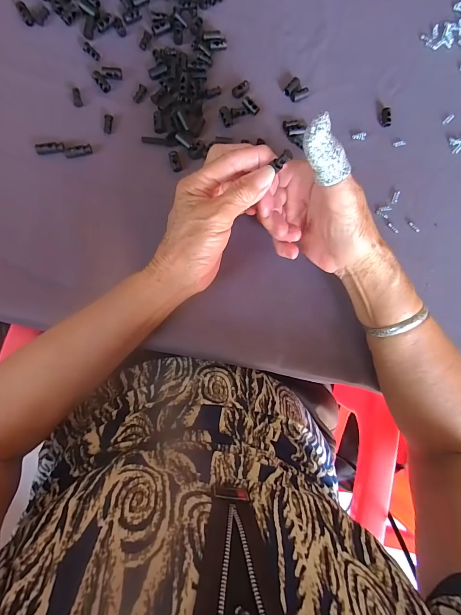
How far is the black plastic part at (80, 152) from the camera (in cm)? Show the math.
Edges: (64, 153), (92, 148)
Real size ≈ 2.7 cm
Size in pixels = √((92 - 64)² + (153 - 148)²) = 28 px
Focal length ≈ 310 px
Depth = focal length · real size / size in pixels = 310 · 2.7 / 28 = 29.9 cm
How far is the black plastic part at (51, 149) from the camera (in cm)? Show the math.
Edges: (35, 150), (64, 146)
Real size ≈ 2.8 cm
Size in pixels = √((64 - 35)² + (150 - 146)²) = 29 px
Depth = focal length · real size / size in pixels = 310 · 2.8 / 29 = 29.9 cm
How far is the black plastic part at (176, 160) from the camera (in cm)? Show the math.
Edges: (171, 150), (178, 172)
Real size ≈ 2.3 cm
Size in pixels = √((178 - 171)² + (172 - 150)²) = 23 px
Depth = focal length · real size / size in pixels = 310 · 2.3 / 23 = 31.0 cm
